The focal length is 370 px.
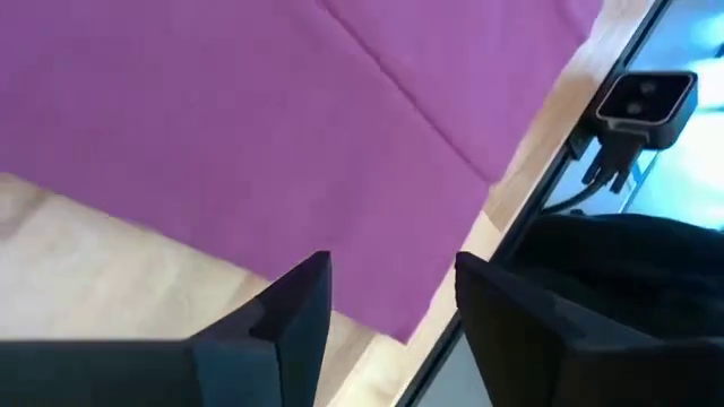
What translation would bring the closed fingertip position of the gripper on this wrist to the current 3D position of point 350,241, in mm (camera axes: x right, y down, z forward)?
(-18, -1, 74)

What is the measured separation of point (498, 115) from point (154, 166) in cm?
18.4

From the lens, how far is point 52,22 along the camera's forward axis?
10.8 centimetres

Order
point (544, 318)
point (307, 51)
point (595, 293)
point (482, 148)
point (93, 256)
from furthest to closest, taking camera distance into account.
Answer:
point (595, 293)
point (482, 148)
point (307, 51)
point (93, 256)
point (544, 318)

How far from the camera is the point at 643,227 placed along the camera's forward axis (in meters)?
0.718

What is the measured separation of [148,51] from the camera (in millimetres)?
122

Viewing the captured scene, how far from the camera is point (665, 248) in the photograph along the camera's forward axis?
66.2 centimetres

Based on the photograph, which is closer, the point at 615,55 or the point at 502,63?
the point at 502,63

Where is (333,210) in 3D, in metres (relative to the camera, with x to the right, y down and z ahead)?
(-0.015, 0.002, 0.175)

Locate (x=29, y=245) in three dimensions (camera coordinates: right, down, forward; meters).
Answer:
(-0.109, 0.013, 0.118)

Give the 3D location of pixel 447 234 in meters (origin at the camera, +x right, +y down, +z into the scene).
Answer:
(0.049, 0.017, 0.220)

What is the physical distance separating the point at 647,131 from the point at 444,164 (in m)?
0.142

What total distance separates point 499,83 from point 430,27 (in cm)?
6.0

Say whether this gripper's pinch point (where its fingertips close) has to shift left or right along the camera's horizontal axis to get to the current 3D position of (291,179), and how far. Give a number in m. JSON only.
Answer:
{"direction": "left", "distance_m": 0.042}

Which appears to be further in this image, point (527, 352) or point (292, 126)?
point (292, 126)

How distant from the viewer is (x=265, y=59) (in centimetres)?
14.2

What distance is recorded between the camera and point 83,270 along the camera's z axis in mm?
128

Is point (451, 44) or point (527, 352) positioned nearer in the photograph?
point (527, 352)

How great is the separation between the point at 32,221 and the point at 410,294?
0.173 m

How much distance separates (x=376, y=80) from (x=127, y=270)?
129 millimetres

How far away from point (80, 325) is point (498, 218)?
224 millimetres

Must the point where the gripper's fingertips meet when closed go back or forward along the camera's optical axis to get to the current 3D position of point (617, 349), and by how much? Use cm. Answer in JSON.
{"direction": "back", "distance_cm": 5.7}

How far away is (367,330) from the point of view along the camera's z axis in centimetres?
20.5

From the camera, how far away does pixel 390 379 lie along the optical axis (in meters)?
0.224

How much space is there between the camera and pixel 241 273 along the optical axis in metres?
0.158

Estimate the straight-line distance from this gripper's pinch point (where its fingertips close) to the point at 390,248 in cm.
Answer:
9.0

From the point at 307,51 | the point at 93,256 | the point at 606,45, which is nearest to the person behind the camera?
the point at 93,256
